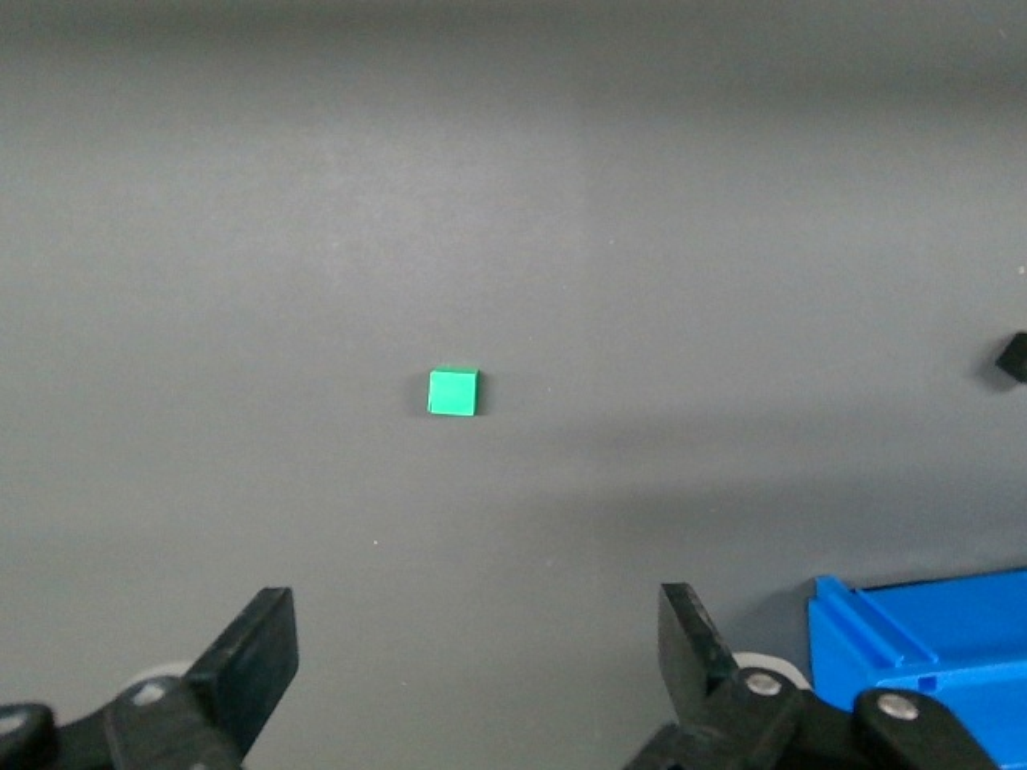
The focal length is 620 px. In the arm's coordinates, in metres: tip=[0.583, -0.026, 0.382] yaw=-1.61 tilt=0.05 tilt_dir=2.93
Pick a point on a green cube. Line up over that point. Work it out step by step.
Green cube: at (453, 392)
Spot straight below the gripper: (510, 404)
Error right in the image ≈ -0.049 m
Error up in the image ≈ 0.014 m
Image right, in the arm's axes = (cos(yaw), sin(yaw)) = (cos(-1.61), sin(-1.61)) = (-0.039, -0.999)
Image up, in the arm's axes = (-sin(yaw), cos(yaw)) = (0.999, -0.039)
Move = error right · image right + error up · image up = -0.049 · (-0.039, -0.999) + 0.014 · (0.999, -0.039) = (0.016, 0.048) m
Target = tip + move = (0.583, -0.026) + (0.016, 0.048) = (0.599, 0.022) m
Distance to move = √(0.016² + 0.048²) = 0.051 m
Already lined up (within 0.02 m)? 0.051 ≥ 0.02, so no
